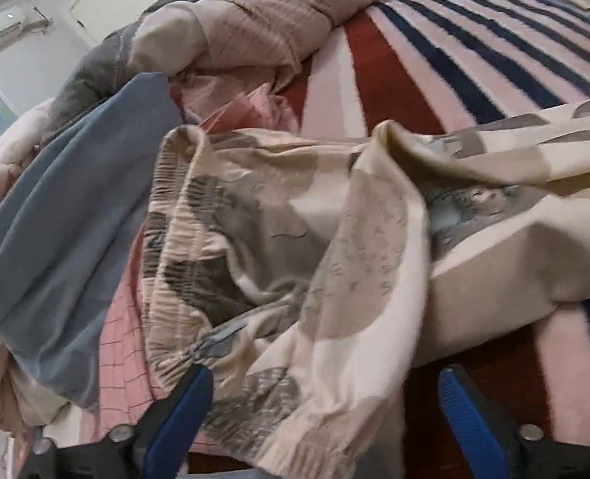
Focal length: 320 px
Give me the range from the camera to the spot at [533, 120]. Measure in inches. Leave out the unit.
8.2
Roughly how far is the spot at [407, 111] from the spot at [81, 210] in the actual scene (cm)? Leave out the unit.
32.2
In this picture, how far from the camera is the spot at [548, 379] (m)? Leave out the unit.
0.102
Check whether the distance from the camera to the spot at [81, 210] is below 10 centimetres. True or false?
False.
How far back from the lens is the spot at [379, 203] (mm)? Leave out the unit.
159
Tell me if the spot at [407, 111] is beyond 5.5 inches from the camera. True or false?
True.
